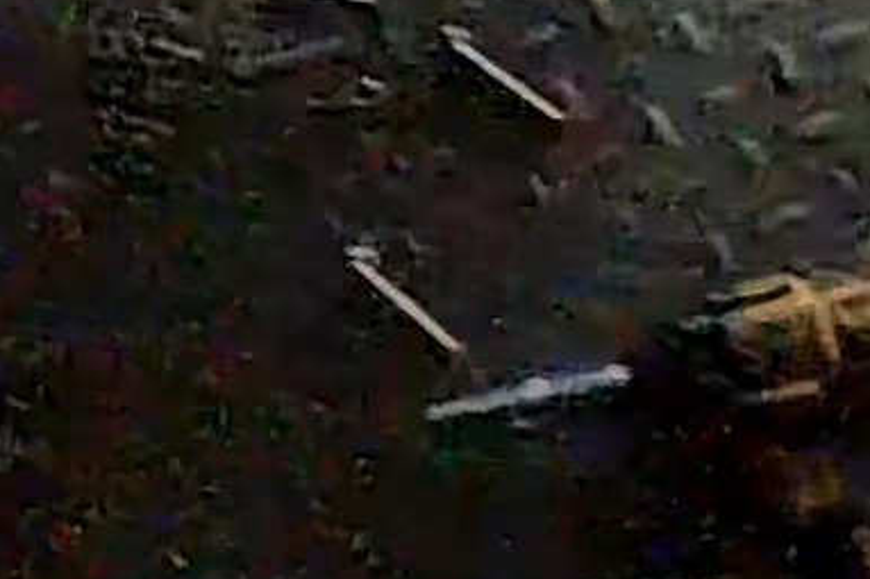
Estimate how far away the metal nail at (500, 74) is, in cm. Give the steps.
Endpoints: (439, 27), (560, 123)
Physical size ≈ 6.2 cm
Apparent size = √((560 - 439)² + (123 - 27)²) = 154 px
Focal length ≈ 1660 px
Depth = focal length · physical size / apparent size = 1660 · 6.2 / 154 = 66.8 cm
